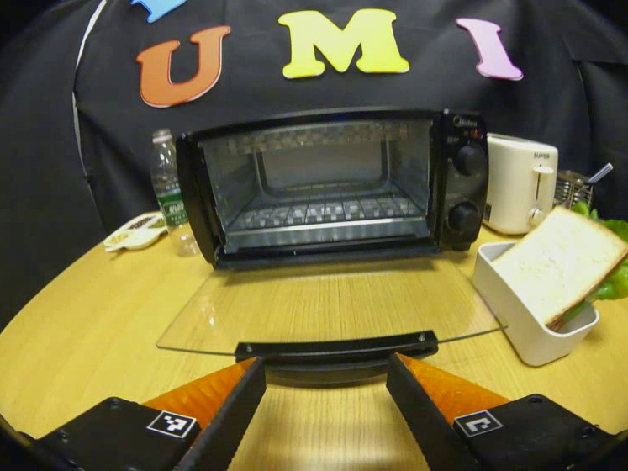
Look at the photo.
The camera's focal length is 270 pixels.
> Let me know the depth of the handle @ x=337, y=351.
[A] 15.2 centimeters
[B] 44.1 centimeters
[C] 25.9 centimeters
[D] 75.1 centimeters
[A]
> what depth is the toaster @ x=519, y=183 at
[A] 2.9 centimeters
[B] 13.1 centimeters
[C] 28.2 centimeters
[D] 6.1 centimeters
[C]
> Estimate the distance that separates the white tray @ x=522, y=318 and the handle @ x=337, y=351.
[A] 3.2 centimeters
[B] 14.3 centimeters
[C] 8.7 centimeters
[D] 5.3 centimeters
[B]
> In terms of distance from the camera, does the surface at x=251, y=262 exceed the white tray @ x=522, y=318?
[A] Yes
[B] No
[A]
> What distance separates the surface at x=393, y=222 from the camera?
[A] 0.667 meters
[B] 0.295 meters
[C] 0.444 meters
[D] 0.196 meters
[B]
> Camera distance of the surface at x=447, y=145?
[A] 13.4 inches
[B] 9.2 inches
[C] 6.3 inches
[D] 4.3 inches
[B]
